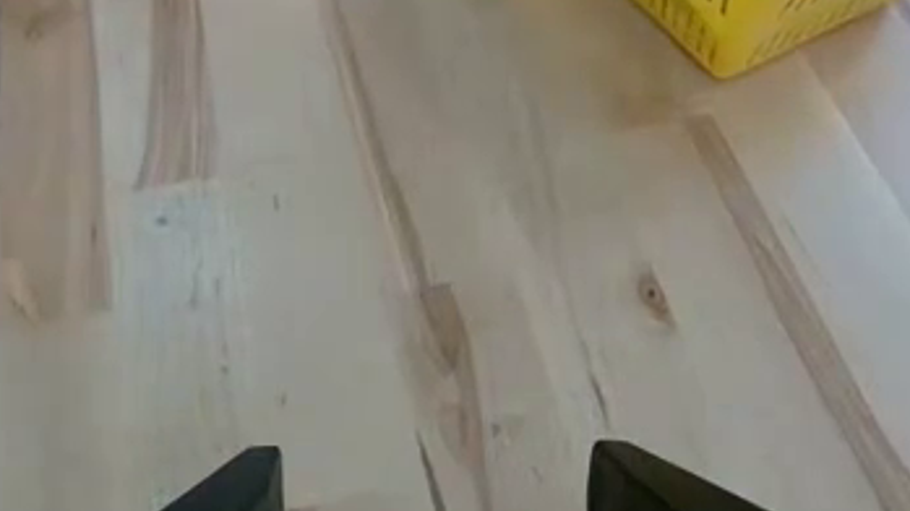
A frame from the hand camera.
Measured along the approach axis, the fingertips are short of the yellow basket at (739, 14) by 22 centimeters.
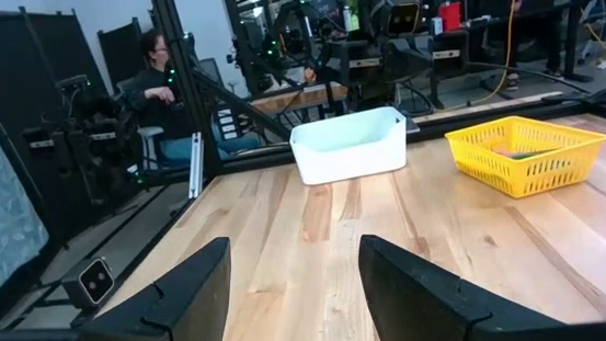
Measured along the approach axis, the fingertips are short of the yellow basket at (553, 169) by 30 centimeters.
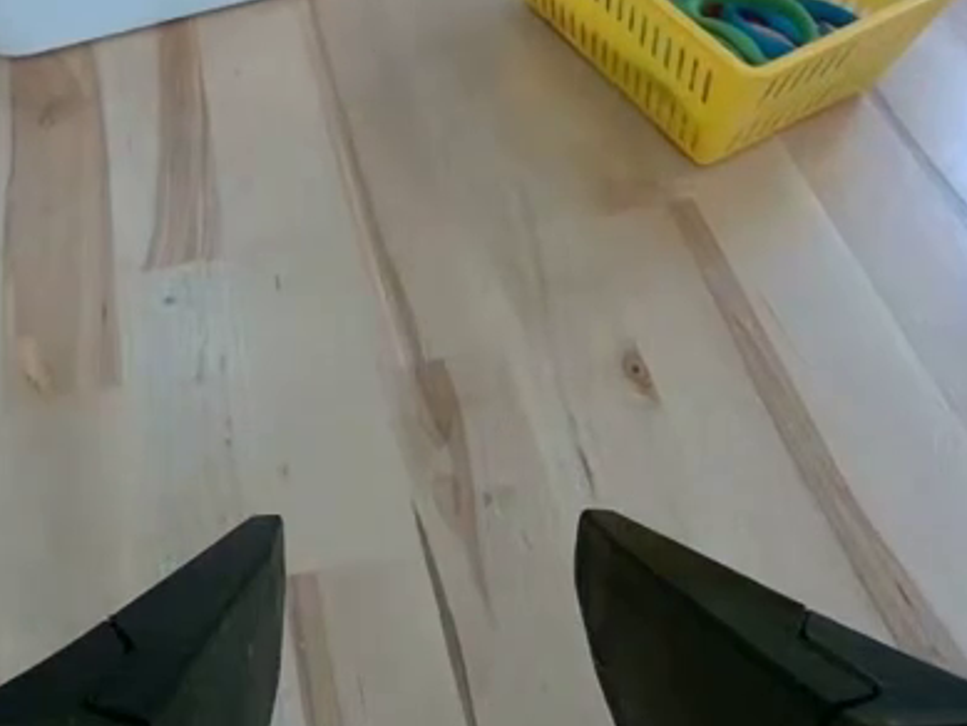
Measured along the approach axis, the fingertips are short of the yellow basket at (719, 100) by 22 centimeters.
